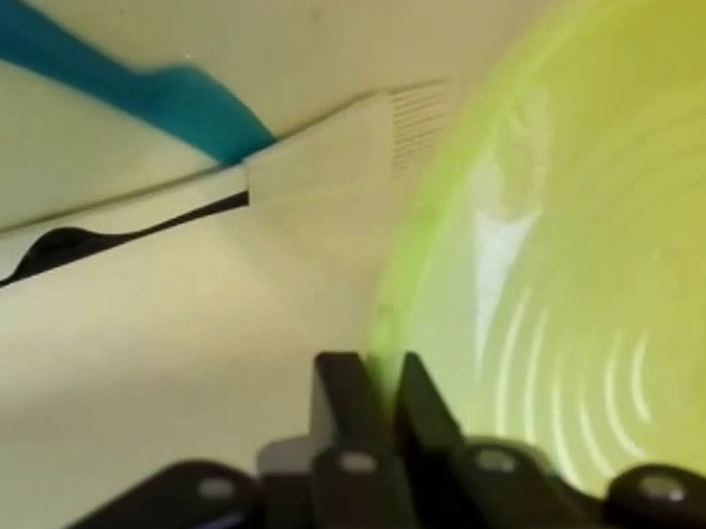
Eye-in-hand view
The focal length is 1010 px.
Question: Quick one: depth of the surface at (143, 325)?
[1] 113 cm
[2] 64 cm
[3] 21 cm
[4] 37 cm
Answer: 4

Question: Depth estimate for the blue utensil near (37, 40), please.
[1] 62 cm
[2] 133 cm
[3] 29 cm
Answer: 3

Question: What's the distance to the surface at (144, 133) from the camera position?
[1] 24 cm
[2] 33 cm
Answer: 2

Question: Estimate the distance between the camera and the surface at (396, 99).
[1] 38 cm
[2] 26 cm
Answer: 1

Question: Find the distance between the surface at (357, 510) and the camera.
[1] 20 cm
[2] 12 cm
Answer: 2

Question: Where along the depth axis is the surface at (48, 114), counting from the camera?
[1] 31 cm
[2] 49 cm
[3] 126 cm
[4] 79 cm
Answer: 1

